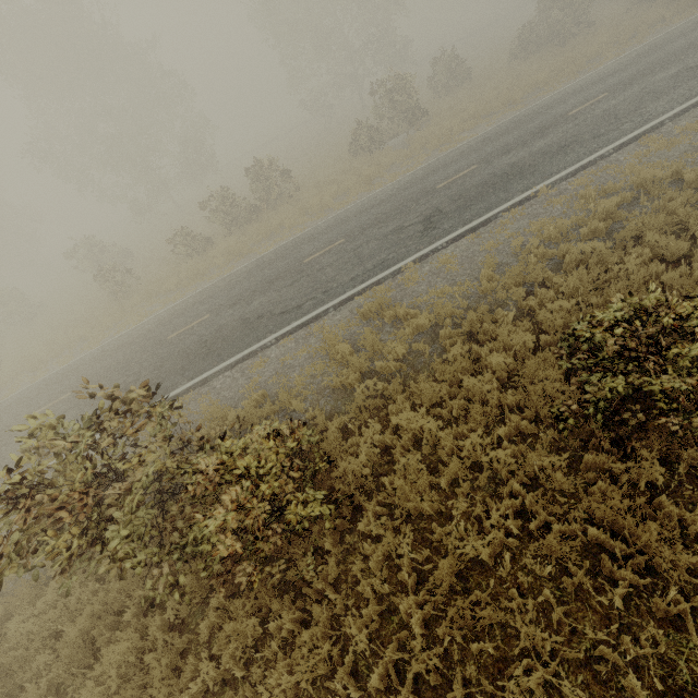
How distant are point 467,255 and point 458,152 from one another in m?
8.73

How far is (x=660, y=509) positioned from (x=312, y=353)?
7112 mm

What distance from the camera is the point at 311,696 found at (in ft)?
14.2

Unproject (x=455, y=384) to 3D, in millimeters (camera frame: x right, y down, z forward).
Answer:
(2065, 688, 6777)

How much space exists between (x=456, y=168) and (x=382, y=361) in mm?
10356

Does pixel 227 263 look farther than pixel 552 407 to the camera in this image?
Yes

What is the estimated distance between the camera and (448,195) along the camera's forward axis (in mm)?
12430

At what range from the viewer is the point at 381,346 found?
823 cm

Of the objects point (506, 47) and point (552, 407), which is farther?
point (506, 47)

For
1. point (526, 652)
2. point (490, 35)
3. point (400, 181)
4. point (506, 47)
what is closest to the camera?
point (526, 652)

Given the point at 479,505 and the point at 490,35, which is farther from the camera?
the point at 490,35

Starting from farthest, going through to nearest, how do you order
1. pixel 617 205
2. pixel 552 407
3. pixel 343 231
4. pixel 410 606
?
pixel 343 231
pixel 617 205
pixel 552 407
pixel 410 606

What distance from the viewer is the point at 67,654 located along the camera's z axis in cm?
550

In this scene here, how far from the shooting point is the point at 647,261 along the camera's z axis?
694 centimetres

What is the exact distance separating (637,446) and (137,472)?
21.9ft

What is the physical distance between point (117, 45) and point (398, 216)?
30.6 metres

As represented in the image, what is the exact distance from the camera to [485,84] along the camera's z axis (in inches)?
951

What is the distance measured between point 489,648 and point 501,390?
12.4ft

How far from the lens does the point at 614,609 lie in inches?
151

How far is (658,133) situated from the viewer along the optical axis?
10.4 m

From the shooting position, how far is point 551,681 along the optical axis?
3.64 m
